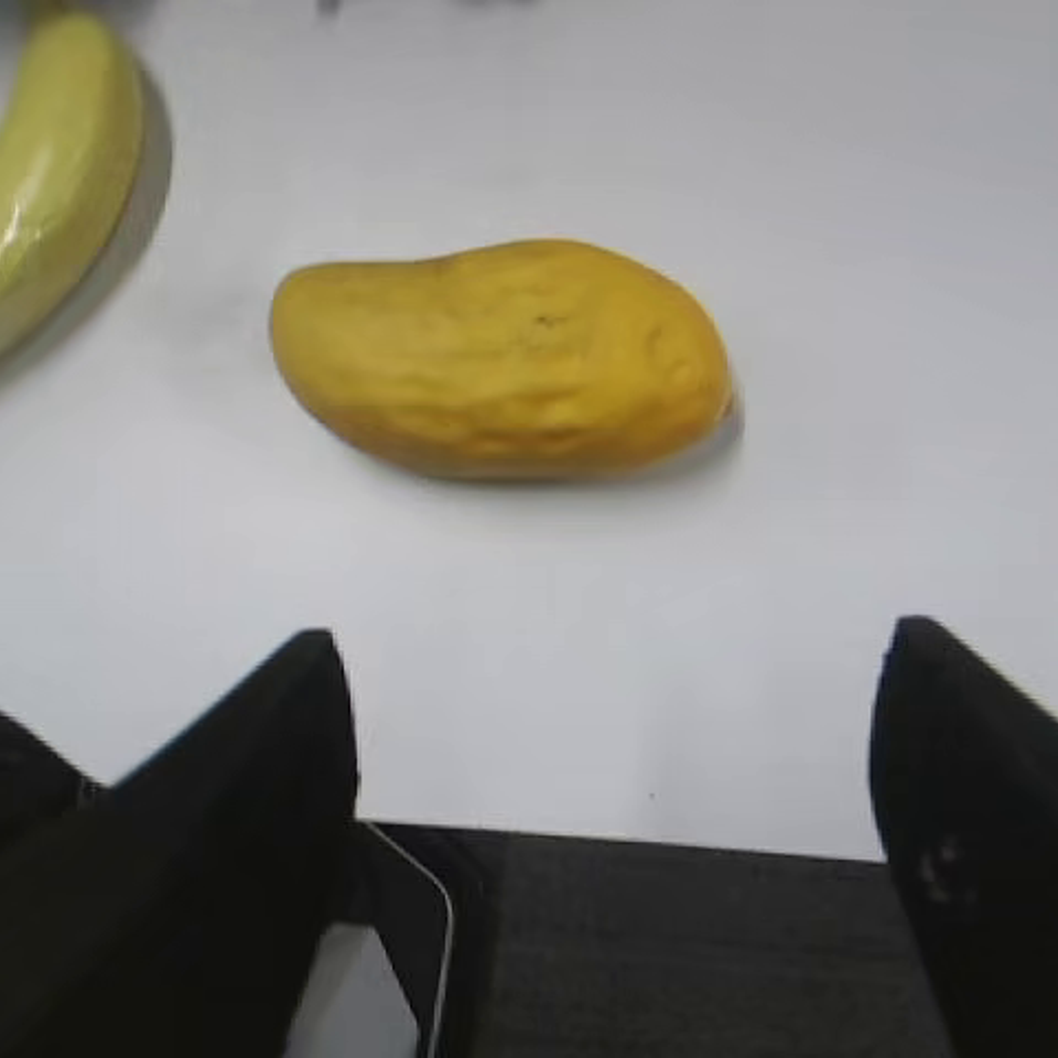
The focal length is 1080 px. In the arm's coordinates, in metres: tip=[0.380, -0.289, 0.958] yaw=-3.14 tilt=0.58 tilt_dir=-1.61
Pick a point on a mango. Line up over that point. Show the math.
Mango: pixel (505, 355)
Going straight down, the gripper lands at: (593, 677)
Gap right in the image ~ -0.021 m
Gap up in the image ~ 0.075 m
Image right, in the arm's axes = (cos(yaw), sin(yaw)) = (cos(-3.14), sin(-3.14)) = (-1.000, -0.002)
Image up, in the arm's axes = (-sin(yaw), cos(yaw)) = (0.002, -1.000)
Move = gap right * image right + gap up * image up = -0.021 * (-1.000, -0.002) + 0.075 * (0.002, -1.000) = (0.021, -0.075) m
New position = tip + move = (0.380, -0.289) + (0.021, -0.075) = (0.401, -0.364) m
Length of the move = sqrt(0.021**2 + (-0.075)**2) = 0.078 m
Lined up before moving (within 0.02 m)? 0.078 >= 0.02, so no
